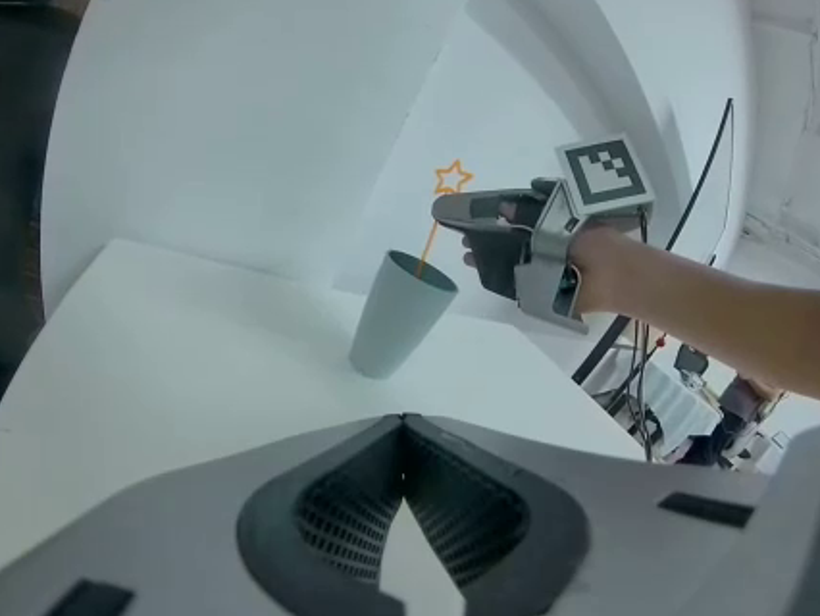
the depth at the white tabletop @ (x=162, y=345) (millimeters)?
About 201 millimeters.
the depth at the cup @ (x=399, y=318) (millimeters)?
About 263 millimeters.
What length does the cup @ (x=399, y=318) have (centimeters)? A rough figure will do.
My estimate is 14 centimeters.
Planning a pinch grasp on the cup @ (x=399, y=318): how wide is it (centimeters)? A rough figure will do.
It's about 7 centimeters across.
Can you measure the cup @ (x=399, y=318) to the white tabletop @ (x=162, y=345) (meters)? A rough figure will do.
Roughly 0.21 meters.
